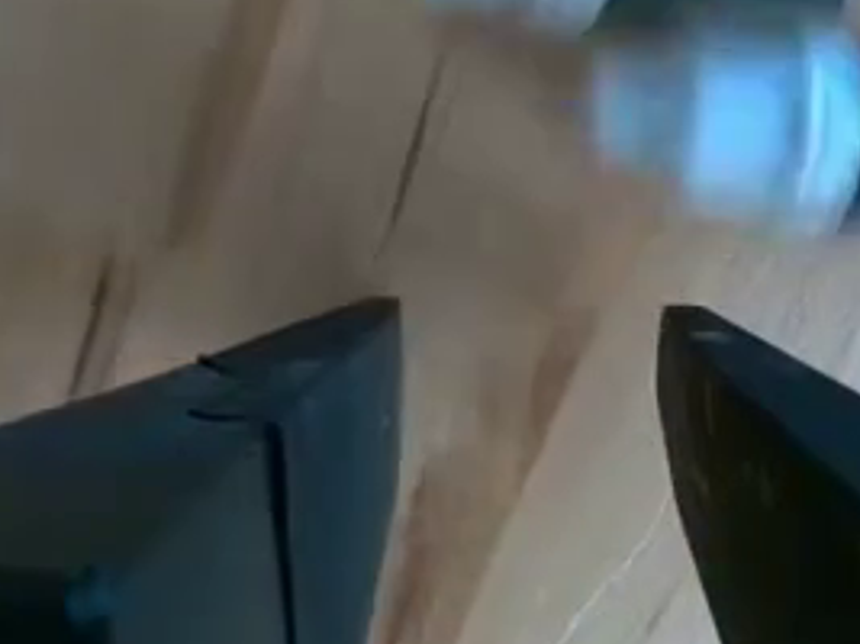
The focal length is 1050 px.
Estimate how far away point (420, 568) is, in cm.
11.9
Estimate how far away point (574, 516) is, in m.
0.12
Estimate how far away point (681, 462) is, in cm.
9.8
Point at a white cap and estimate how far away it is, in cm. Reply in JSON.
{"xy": [729, 111], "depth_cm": 9.7}
